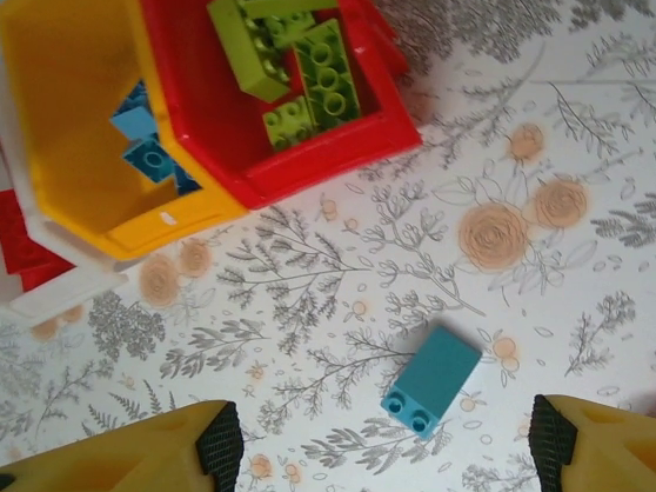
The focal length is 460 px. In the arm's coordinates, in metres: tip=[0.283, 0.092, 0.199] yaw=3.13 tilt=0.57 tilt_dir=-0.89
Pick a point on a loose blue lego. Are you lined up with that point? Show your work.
Loose blue lego: at (430, 379)
Going straight down, the gripper lands at: (503, 301)
Gap right in the picture ≈ -0.037 m
Gap up in the picture ≈ -0.042 m
Picture right, in the arm's axes = (cos(yaw), sin(yaw)) = (cos(3.13), sin(3.13)) = (-1.000, 0.012)
Picture up, in the arm's axes = (-sin(yaw), cos(yaw)) = (-0.012, -1.000)
Move = gap right × picture right + gap up × picture up = -0.037 × (-1.000, 0.012) + (-0.042) × (-0.012, -1.000) = (0.038, 0.042) m
Target = tip + move = (0.283, 0.092) + (0.038, 0.042) = (0.321, 0.134) m
Length of the move = √(0.038² + 0.042²) = 0.057 m
Lined up (within 0.02 m)? 0.057 ≥ 0.02, so no
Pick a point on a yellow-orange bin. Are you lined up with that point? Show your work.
Yellow-orange bin: at (59, 91)
Going straight down, the gripper lands at: (503, 301)
Gap right in the picture ≈ -0.287 m
Gap up in the picture ≈ 0.142 m
Picture right, in the arm's axes = (cos(yaw), sin(yaw)) = (cos(3.13), sin(3.13)) = (-1.000, 0.012)
Picture up, in the arm's axes = (-sin(yaw), cos(yaw)) = (-0.012, -1.000)
Move = gap right × picture right + gap up × picture up = -0.287 × (-1.000, 0.012) + 0.142 × (-0.012, -1.000) = (0.285, -0.145) m
Target = tip + move = (0.283, 0.092) + (0.285, -0.145) = (0.568, -0.053) m
Length of the move = √(0.285² + (-0.145)²) = 0.320 m
Lined up (within 0.02 m)? 0.320 ≥ 0.02, so no
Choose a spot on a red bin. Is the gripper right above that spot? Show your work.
Red bin: at (176, 67)
Going straight down, the gripper lands at: (503, 301)
Gap right in the picture ≈ -0.165 m
Gap up in the picture ≈ 0.134 m
Picture right, in the arm's axes = (cos(yaw), sin(yaw)) = (cos(3.13), sin(3.13)) = (-1.000, 0.012)
Picture up, in the arm's axes = (-sin(yaw), cos(yaw)) = (-0.012, -1.000)
Move = gap right × picture right + gap up × picture up = -0.165 × (-1.000, 0.012) + 0.134 × (-0.012, -1.000) = (0.163, -0.136) m
Target = tip + move = (0.283, 0.092) + (0.163, -0.136) = (0.446, -0.044) m
Length of the move = √(0.163² + (-0.136)²) = 0.212 m
Lined up (within 0.02 m)? 0.212 ≥ 0.02, so no
